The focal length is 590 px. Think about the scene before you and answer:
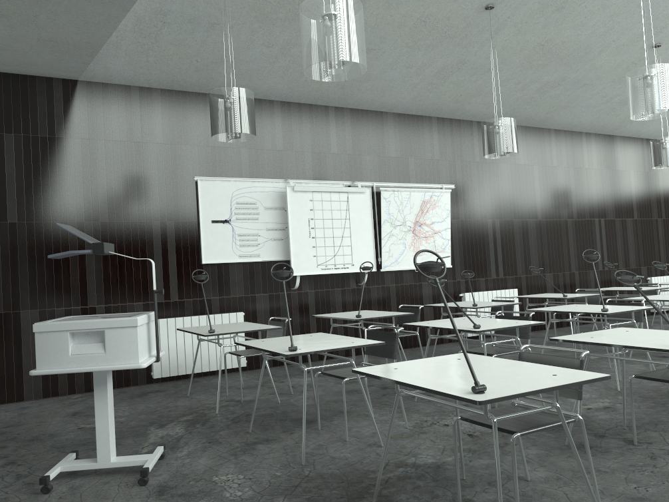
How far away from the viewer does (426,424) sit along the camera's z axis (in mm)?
4211

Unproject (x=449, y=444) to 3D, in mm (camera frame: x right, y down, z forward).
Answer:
(729, 1220, 3724)

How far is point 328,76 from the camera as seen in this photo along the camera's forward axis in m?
3.52

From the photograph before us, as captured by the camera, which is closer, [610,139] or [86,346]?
[86,346]

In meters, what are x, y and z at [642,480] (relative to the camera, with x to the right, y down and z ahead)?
(1.55, 1.16, 2.97)

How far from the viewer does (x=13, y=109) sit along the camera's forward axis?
232 inches

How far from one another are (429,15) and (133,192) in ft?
12.2

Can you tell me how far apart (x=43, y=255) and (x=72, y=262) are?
0.89ft

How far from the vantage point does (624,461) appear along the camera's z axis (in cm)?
325

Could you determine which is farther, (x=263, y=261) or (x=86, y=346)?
(x=263, y=261)

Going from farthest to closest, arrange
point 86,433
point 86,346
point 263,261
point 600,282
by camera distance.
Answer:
point 600,282, point 263,261, point 86,433, point 86,346

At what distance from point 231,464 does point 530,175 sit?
24.0ft

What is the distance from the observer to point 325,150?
24.9 feet

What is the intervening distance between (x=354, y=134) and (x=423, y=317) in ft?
8.77

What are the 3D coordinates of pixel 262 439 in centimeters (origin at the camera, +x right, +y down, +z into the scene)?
(-50, 129, 406)

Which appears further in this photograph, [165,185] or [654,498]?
[165,185]

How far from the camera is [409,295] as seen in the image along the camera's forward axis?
8.06m

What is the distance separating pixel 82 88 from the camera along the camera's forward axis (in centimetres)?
623

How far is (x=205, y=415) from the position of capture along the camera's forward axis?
481cm

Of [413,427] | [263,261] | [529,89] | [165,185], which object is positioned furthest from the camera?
[529,89]

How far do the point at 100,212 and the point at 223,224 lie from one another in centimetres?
134

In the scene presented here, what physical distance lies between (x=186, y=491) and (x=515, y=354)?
193 inches

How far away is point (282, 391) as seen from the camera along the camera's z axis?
560cm
